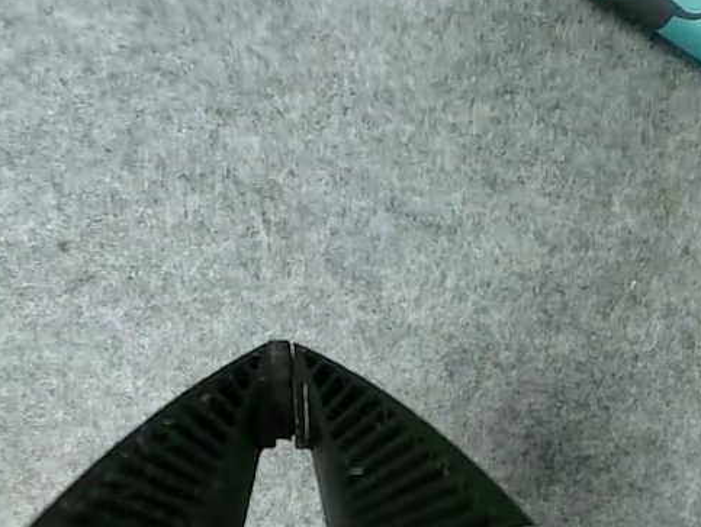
- Not the pixel distance, the real one: how far is point (266, 513) from point (23, 188) in millimeters? Roughly is fine. Tell me briefly.
- Just about 150 mm.
- Quick one: point (259, 433) nearer the lens than point (266, 513)?
- yes
- Does the gap between the lens and point (148, 360) exceed 140 mm?
- yes
- Need depth of point (318, 77) from the camera. In millimeters, please. Roughly is fine. Tell me briefly.
- It's about 225 mm away.
